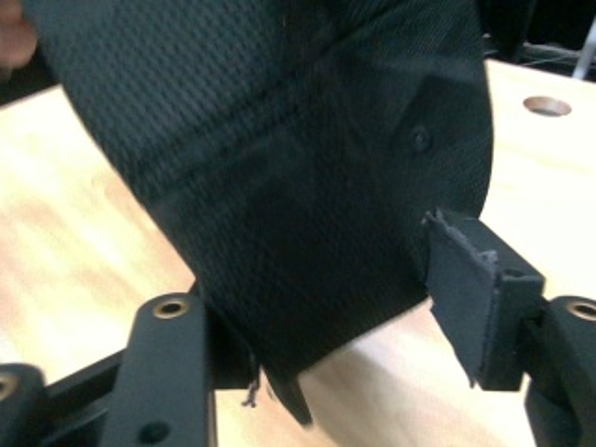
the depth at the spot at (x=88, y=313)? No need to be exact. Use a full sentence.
From the lens, the spot at (x=88, y=313) is about 29 centimetres away.
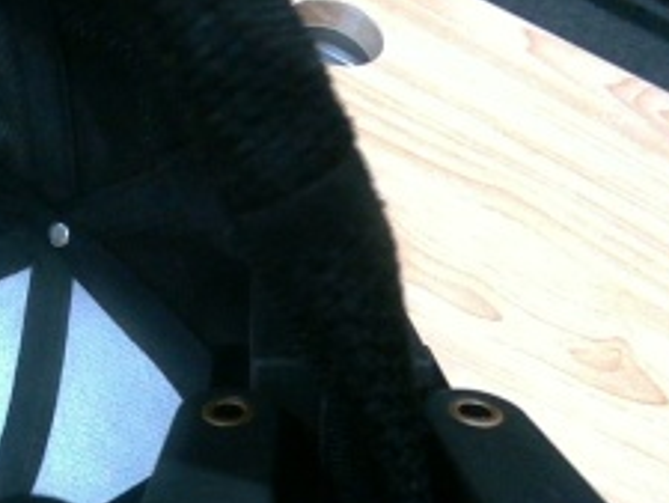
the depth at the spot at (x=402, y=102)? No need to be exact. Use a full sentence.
From the lens, the spot at (x=402, y=102) is about 31 centimetres away.
